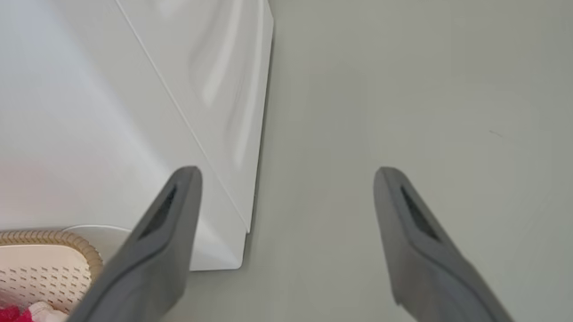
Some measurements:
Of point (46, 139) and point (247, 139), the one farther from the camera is point (247, 139).
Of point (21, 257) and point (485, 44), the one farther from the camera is point (485, 44).
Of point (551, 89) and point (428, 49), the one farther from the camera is point (428, 49).
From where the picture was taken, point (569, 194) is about 0.417 meters away.
